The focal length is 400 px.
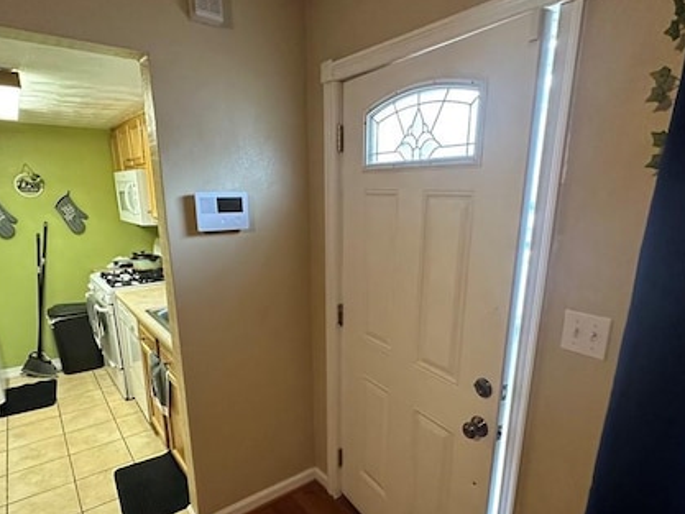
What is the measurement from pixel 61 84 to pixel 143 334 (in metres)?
1.55

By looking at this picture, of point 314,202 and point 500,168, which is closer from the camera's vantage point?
point 500,168

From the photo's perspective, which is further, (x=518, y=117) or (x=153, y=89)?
(x=153, y=89)

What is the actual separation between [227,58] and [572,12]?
47.3 inches

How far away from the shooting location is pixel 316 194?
1.90 m

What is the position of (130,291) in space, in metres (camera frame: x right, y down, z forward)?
(-1.57, 0.29, 3.04)

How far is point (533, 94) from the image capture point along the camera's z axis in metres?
1.07

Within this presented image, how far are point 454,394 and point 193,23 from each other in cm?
162

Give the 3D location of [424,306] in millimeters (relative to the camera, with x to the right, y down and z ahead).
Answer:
(293, 186, 1409)

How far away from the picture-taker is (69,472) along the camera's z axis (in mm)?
2297

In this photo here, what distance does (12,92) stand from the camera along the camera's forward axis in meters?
2.51

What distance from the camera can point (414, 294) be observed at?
1.44m

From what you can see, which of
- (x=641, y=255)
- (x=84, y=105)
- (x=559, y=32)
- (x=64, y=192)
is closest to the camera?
(x=641, y=255)

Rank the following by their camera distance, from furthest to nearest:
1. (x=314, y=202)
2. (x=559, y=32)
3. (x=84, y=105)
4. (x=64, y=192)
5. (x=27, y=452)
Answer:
(x=64, y=192)
(x=84, y=105)
(x=27, y=452)
(x=314, y=202)
(x=559, y=32)

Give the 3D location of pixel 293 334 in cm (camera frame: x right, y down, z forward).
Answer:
(-24, 40, 200)

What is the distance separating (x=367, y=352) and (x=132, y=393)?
2.31m

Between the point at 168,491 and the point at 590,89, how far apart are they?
255cm

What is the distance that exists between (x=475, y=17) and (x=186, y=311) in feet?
4.68

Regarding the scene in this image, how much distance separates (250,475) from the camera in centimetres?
194

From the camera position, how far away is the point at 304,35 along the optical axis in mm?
1859

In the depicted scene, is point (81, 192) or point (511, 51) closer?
point (511, 51)

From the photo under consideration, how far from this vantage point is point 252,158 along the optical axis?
5.80ft

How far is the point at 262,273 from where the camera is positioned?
186 centimetres
